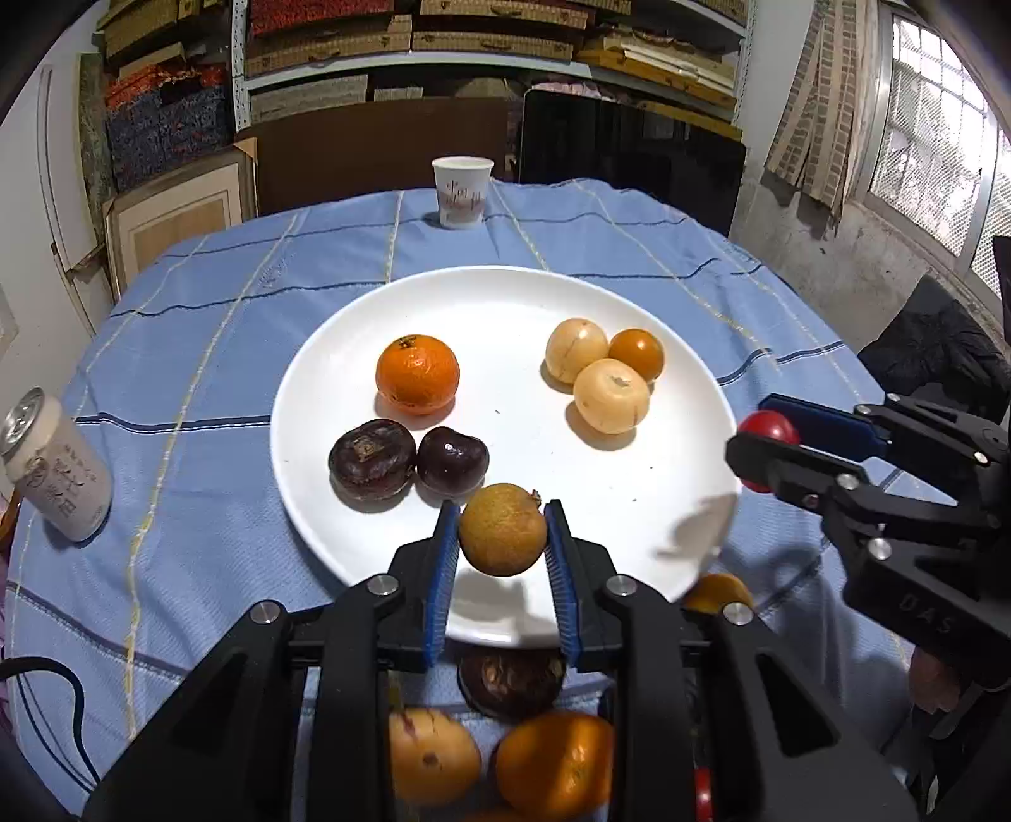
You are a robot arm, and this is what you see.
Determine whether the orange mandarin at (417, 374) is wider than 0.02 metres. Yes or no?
yes

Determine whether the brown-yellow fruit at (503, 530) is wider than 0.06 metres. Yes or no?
no

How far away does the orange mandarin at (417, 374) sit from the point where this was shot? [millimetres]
I'd say 193 millimetres.

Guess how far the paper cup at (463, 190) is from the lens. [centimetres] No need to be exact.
39 centimetres from the camera.

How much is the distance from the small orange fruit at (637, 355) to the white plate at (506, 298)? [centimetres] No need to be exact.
It's about 11 centimetres.

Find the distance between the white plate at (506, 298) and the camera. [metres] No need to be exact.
0.28 metres, roughly.

